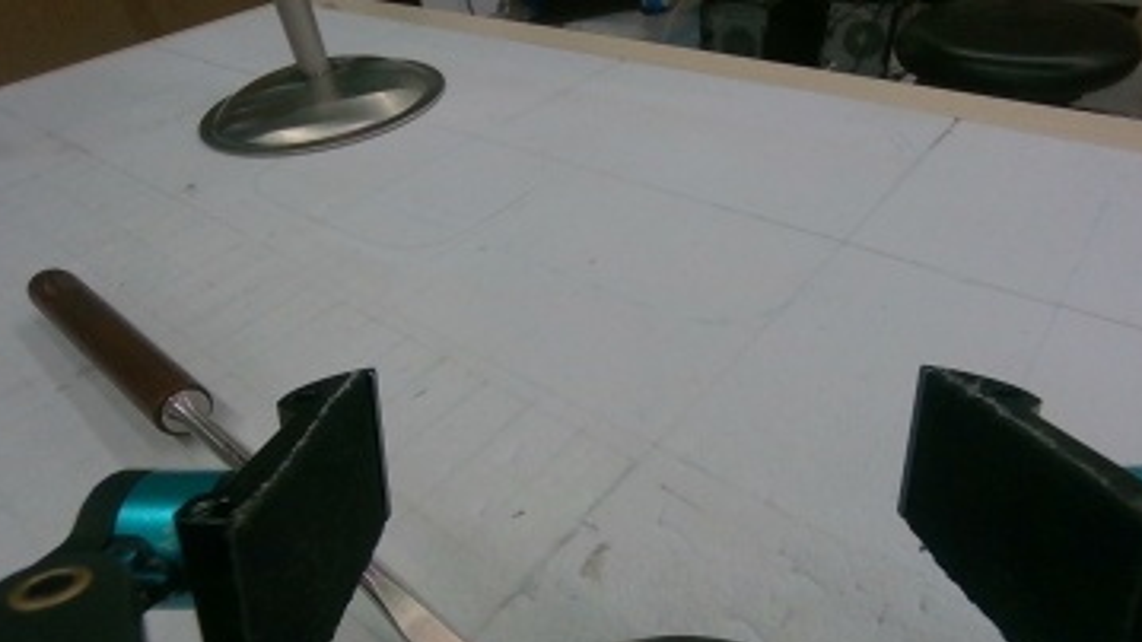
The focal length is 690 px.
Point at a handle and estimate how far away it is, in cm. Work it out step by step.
Pixel: (116, 344)
Opposite edges: (100, 365), (136, 329)
Size in pixels = sqrt((136 - 100)^2 + (365 - 329)^2) = 51 px
Real size ≈ 1.6 cm
Depth = focal length * real size / size in pixels = 690 * 1.6 / 51 = 21.6 cm
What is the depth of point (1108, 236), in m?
0.249
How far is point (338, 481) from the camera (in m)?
0.086
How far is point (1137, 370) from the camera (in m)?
0.200
